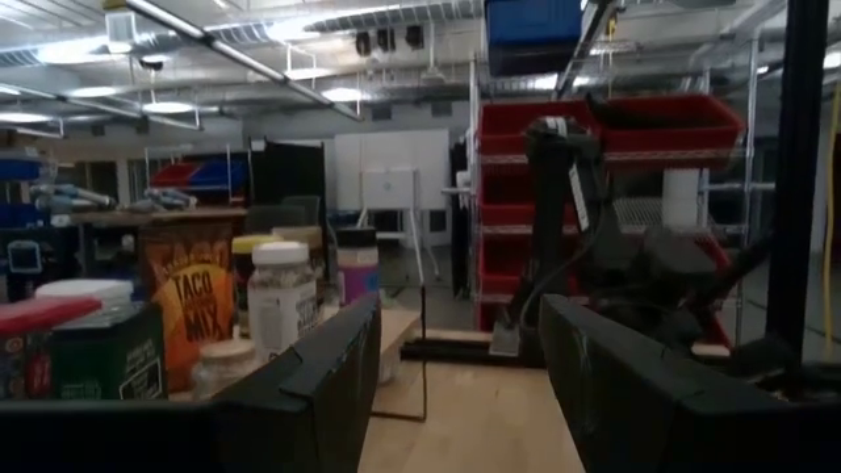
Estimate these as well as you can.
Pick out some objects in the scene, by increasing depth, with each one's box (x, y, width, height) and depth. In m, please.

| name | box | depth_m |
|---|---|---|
| dark green container | [53, 304, 114, 95] | 0.209 |
| clear spice jar | [192, 339, 69, 60] | 0.220 |
| red-lidded container | [0, 297, 101, 104] | 0.224 |
| clear spice jar | [248, 242, 73, 119] | 0.320 |
| metal wire shelf | [480, 148, 265, 19] | 1.804 |
| red plastic bin | [599, 95, 146, 74] | 1.893 |
| red plastic bin | [478, 166, 98, 60] | 2.169 |
| red plastic bin | [151, 163, 49, 25] | 5.049 |
| blue plastic bin | [189, 160, 57, 29] | 5.053 |
| whiteboard | [335, 129, 114, 81] | 5.236 |
| whiteboard | [363, 167, 52, 43] | 5.259 |

